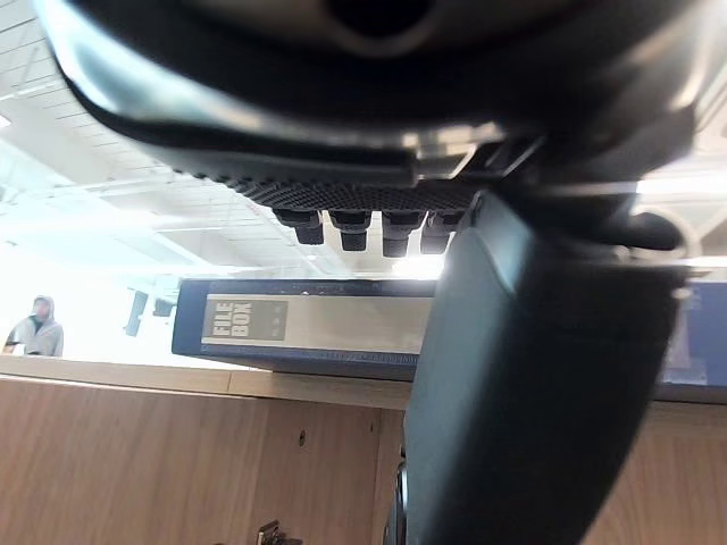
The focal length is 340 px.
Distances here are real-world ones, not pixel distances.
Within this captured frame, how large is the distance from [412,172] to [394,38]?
0.058 feet

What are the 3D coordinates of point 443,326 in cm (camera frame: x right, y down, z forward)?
(1.2, 0.6, 6.1)

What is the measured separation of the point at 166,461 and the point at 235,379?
65 millimetres

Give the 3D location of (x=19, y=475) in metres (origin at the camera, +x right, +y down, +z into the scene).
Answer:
(-0.279, 0.143, 0.252)

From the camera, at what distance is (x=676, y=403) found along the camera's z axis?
205 millimetres

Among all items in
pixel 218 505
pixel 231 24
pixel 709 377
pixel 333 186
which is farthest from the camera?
pixel 218 505

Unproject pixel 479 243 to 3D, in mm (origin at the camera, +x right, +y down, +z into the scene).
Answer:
(15, -7, 50)

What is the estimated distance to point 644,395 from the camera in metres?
0.042

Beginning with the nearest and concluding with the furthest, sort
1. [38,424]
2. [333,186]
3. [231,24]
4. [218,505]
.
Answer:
[231,24], [333,186], [218,505], [38,424]

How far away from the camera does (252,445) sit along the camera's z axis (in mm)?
215

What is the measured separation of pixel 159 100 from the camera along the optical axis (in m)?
0.045

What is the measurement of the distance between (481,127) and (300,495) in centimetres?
28.1

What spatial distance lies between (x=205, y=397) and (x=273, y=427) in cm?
5.2

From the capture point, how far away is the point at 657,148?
4.5 centimetres

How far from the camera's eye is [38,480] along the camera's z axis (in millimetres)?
246

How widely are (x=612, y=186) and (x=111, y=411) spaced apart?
1.054 ft

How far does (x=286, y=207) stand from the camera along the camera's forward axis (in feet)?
0.273

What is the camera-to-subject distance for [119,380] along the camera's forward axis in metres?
0.256

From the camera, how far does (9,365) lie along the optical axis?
0.964 ft

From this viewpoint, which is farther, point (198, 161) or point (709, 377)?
point (709, 377)

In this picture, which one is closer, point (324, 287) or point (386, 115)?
point (386, 115)

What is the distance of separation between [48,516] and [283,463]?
17.6cm

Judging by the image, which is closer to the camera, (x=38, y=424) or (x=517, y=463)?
(x=517, y=463)
